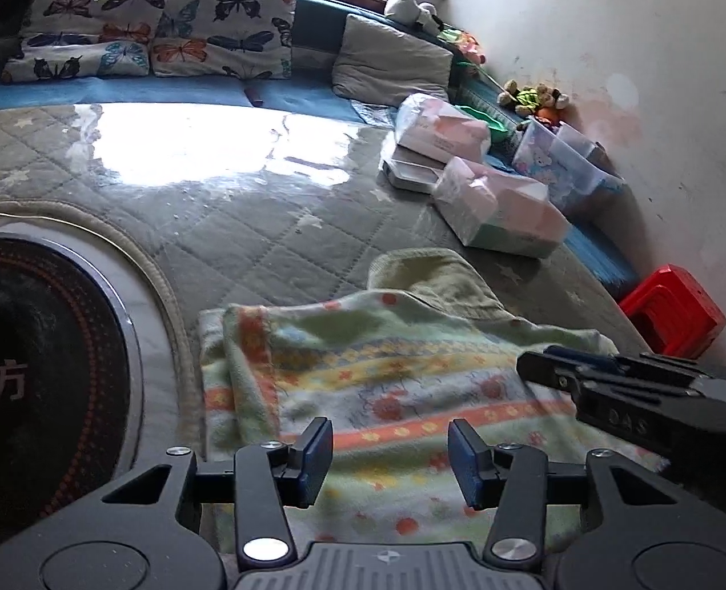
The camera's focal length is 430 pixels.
- How far back from the lens is the red stool at (673, 311)? Use metres. No need to be exact.
= 1.09
- How far away does the spot at (136, 124) sit from the point where this was shot? Use metres. No need to be exact.
= 0.35
- How far is the spot at (630, 338) from me, looking through this camera? Use metres. No need to be exact.
= 0.40
- Work out how far the spot at (321, 518) is from the camera's viewpoint. Use metres. No need to be exact.
= 0.15
- Check which of the spot at (677, 443) and the spot at (341, 164) is farther from the camera.
= spot at (341, 164)
- What's the camera's distance to the spot at (488, 201)? Use metres. No need to be exact.
= 0.36
- Camera distance of the spot at (546, 272)? Use metres. No need to be exact.
= 0.42
- How distant is the red stool at (673, 311) from the spot at (630, 338)? Use metres. No need to be exact.
= 0.98
